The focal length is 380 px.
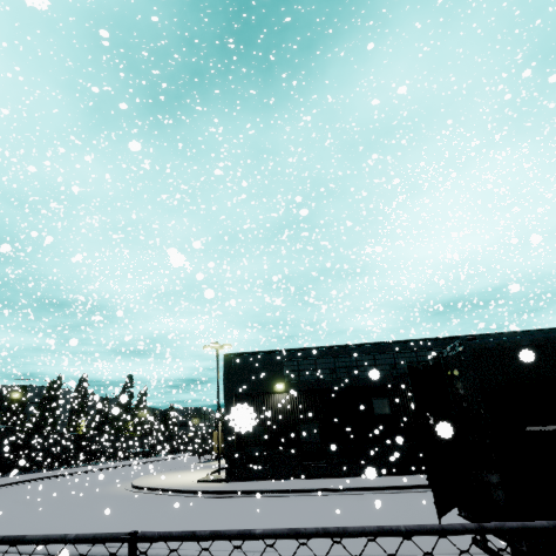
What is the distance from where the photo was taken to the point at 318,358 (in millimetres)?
25865

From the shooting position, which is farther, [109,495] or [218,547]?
[109,495]

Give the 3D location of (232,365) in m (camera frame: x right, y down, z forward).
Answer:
(-3.21, 6.14, 25.78)

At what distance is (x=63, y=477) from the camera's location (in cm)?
3516

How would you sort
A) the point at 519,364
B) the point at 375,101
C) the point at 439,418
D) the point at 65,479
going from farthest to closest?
the point at 65,479, the point at 439,418, the point at 375,101, the point at 519,364

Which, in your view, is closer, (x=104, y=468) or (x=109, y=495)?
(x=109, y=495)

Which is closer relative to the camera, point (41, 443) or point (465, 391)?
point (465, 391)

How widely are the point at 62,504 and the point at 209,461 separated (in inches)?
1235

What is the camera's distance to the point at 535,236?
7.12m

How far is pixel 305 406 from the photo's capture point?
2462cm

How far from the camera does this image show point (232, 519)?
536 inches

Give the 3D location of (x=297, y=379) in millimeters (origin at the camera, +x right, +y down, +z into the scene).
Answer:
(1191, 6922, 25443)

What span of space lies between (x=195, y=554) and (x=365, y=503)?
967 centimetres

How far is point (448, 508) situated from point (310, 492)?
13.4 m

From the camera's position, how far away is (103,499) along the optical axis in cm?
2016

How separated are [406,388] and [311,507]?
11.7m

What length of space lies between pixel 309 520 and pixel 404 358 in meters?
14.8

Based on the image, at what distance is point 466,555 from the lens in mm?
7971

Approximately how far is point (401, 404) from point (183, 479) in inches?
635

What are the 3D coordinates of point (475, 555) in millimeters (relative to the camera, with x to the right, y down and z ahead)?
(3936, 5621, 7958)

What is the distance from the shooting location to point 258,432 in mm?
24304

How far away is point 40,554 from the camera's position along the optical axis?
28.8 ft

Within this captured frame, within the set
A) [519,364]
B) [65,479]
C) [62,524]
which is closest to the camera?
[519,364]
